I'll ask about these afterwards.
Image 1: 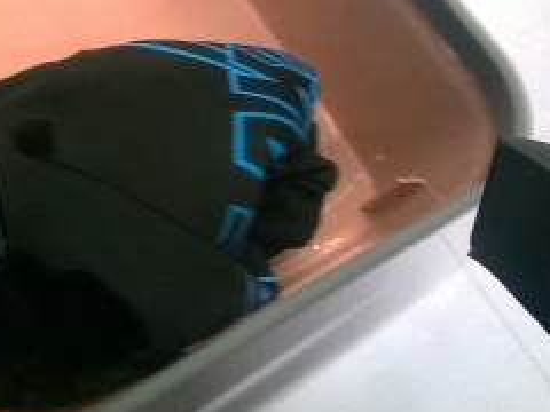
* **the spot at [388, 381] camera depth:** 8 in
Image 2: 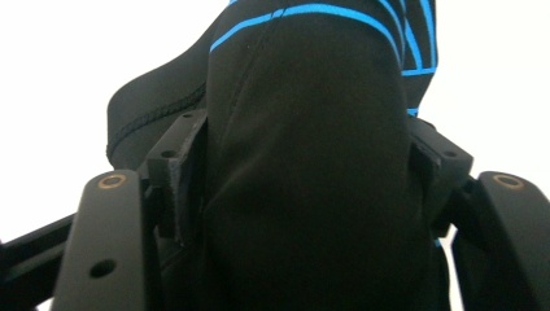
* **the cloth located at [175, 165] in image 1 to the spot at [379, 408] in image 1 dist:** 6 in
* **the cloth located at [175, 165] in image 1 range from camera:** 5 in
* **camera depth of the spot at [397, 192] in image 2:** 3 in
